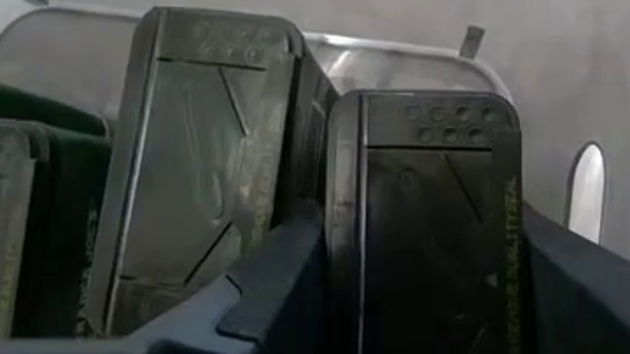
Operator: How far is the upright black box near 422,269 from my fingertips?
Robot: approximately 1.0 in
